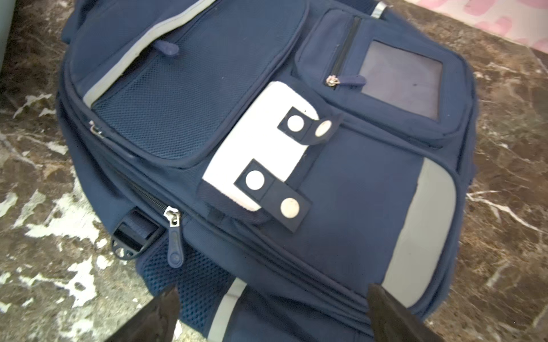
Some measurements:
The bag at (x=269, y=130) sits 106 millimeters from the gripper's fingertips.
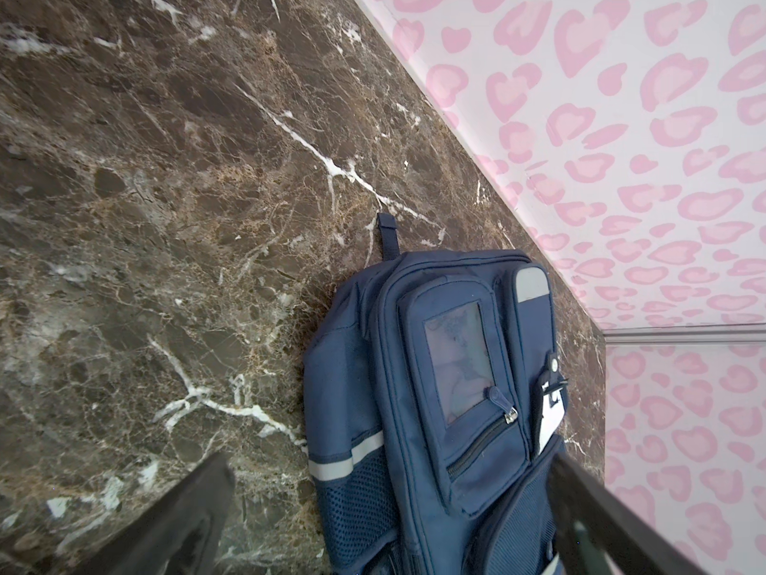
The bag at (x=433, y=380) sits 164 millimeters from the gripper's fingertips.
